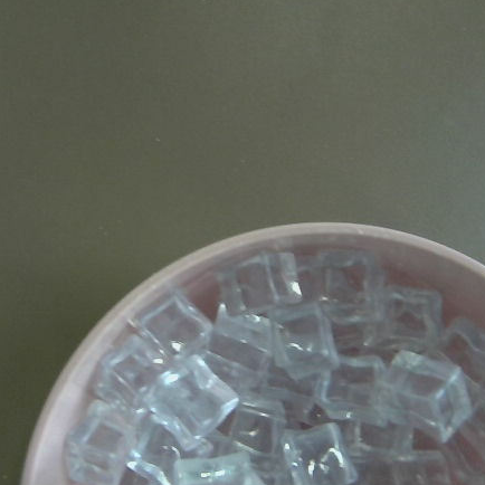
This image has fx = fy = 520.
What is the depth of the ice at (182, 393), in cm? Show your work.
Actual size: about 2.9 cm
Opposite edges: (163, 374), (215, 426)
Size in the image = sqrt((215 - 163)^2 + (426 - 374)^2) = 74 px
Depth = focal length * actual size / size in the image = 520 * 2.9 / 74 = 20.4 cm
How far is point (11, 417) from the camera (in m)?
0.263
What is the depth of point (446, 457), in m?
0.203
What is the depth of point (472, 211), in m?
0.265
